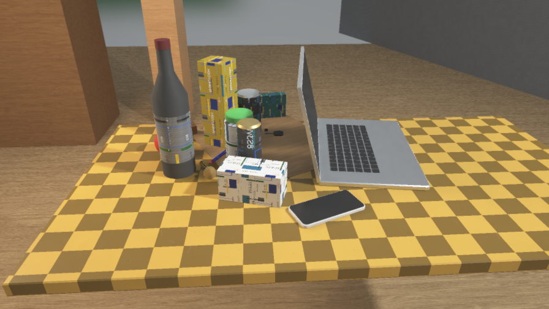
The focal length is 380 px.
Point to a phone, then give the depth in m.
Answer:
[325,208], 0.741 m

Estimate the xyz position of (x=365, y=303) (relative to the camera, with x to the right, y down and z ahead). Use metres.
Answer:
(0.342, 0.561, 1.411)

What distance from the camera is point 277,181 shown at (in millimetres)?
727

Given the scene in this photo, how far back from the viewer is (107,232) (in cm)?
68.9

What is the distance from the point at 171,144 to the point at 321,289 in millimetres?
952

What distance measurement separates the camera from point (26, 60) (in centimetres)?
226.1

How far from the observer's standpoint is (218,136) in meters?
0.972

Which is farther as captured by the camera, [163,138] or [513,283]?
[513,283]

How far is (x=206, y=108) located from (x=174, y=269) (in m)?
0.454

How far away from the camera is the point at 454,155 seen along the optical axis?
954 millimetres

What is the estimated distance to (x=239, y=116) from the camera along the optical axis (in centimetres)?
84.8

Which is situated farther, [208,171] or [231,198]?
[208,171]

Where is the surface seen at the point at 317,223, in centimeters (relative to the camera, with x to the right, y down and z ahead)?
(8.0, 13.0, 70.5)

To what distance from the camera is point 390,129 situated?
3.483 ft

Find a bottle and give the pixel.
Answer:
(172,117)

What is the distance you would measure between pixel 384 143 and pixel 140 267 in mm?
666

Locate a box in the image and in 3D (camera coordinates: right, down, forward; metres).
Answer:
(252, 181), at (-0.043, 0.053, 0.740)

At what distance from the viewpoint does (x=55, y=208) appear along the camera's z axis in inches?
75.79

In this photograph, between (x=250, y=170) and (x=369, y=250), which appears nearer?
(x=369, y=250)

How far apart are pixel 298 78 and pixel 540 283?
1.412m
